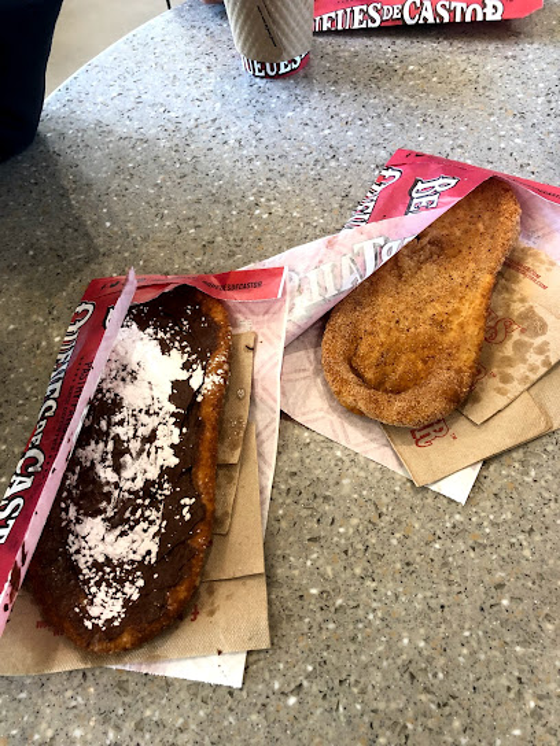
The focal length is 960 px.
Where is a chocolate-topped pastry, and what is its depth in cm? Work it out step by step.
Pixel: (139, 480)
Opposite edges: (92, 650), (194, 288)
Size in the image = sqrt((194 - 92)^2 + (650 - 288)^2) = 376 px
True size: about 20.0 cm
Depth = focal length * true size / size in the image = 960 * 20.0 / 376 = 51.1 cm
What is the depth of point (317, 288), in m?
0.577
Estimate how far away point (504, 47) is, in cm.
73.9
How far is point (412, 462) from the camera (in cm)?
51.9
